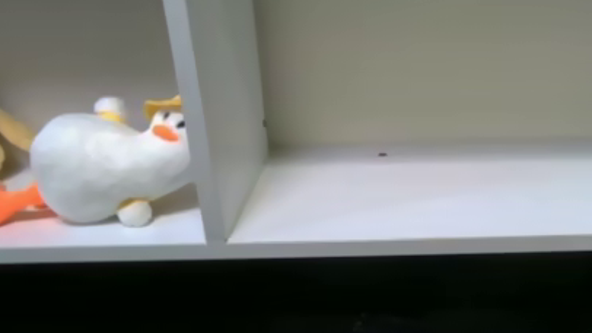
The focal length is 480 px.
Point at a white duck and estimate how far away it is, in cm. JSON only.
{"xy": [107, 167], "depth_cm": 31.8}
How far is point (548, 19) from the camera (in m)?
0.43
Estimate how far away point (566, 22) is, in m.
0.43
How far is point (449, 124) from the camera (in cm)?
47.5
